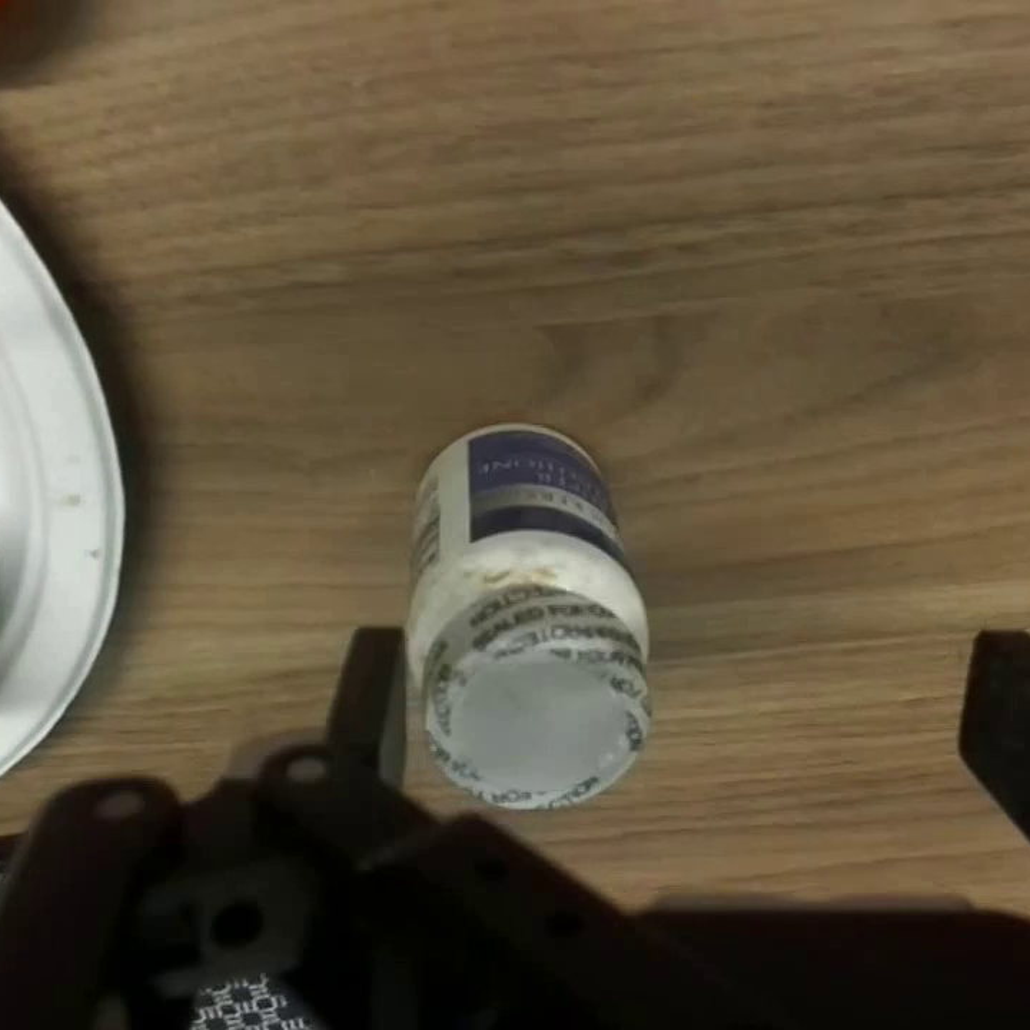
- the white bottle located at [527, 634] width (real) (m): 0.04
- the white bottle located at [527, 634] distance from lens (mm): 178
